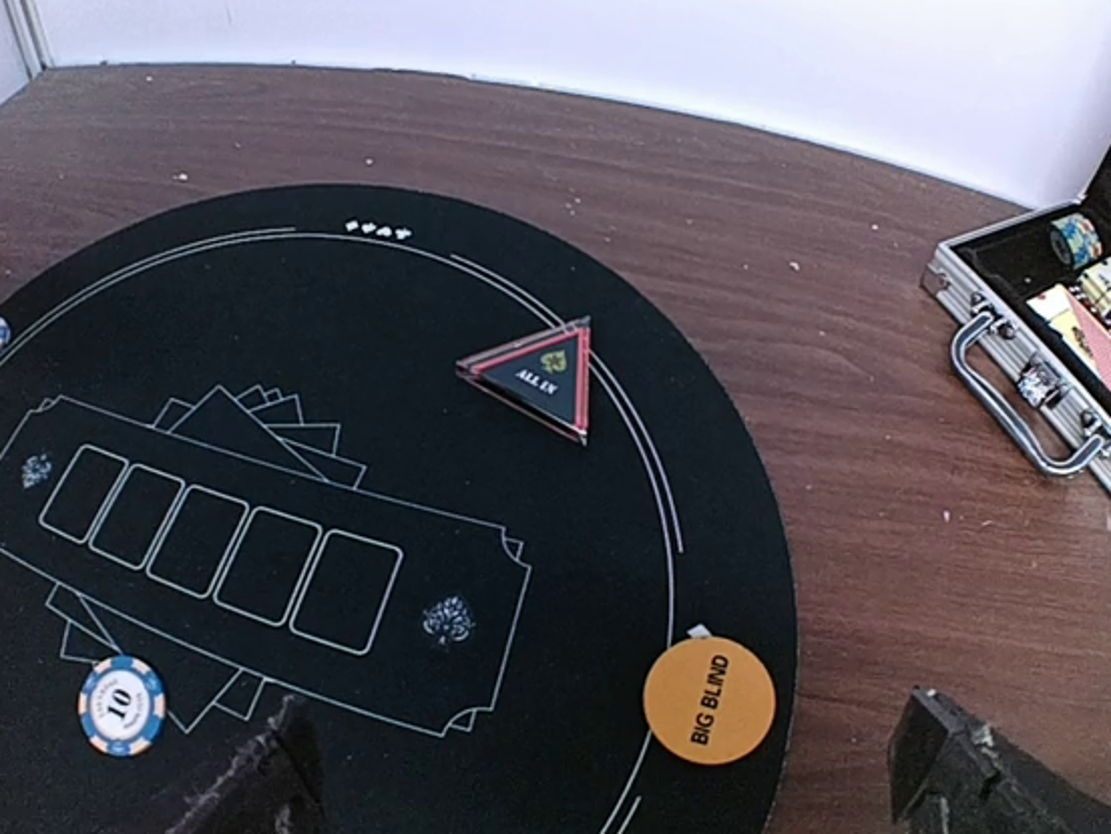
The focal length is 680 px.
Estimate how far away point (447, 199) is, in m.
0.394
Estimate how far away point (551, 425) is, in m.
0.297
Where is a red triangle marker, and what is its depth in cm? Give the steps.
Pixel: (537, 374)
Endpoints: (467, 380), (587, 380)
Size in pixels = 587 - 467 = 120 px
Actual size ~ 5.5 cm
Depth = focal length * actual size / size in pixels = 680 * 5.5 / 120 = 31.2 cm
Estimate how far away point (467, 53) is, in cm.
51.3
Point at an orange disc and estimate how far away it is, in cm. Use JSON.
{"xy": [710, 692], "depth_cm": 22.7}
